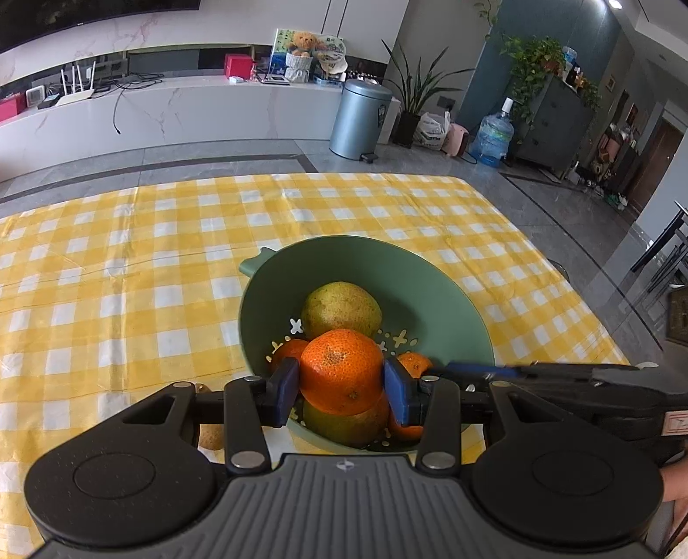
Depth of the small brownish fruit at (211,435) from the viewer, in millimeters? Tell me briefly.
Close to 196 millimeters.
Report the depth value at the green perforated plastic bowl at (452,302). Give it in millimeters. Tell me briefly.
284 millimeters or so.
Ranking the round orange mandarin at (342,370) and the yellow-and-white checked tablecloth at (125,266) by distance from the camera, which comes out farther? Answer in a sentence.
The yellow-and-white checked tablecloth sits farther back.
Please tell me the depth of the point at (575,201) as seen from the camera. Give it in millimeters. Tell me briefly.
Looks like 2609 millimeters.
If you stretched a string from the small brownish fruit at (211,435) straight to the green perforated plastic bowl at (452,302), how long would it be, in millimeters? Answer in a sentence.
They're about 230 millimeters apart.
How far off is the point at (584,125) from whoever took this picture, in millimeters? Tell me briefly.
2446 millimeters.
